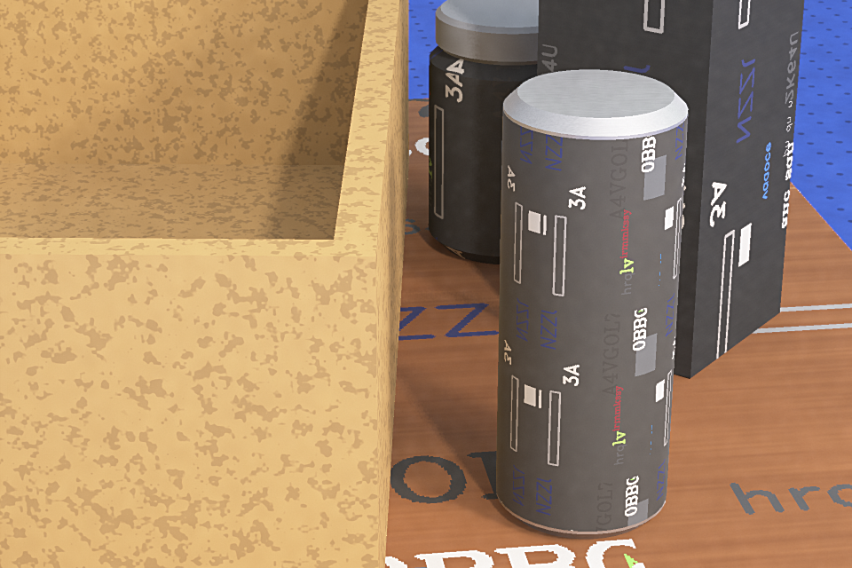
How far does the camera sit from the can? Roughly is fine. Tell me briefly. The can has a depth from the camera of 57 centimeters.
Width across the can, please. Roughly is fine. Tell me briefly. Width-wise, the can comes in at 5 centimeters.
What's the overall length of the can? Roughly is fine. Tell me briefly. The actual length of the can is close to 14 centimeters.
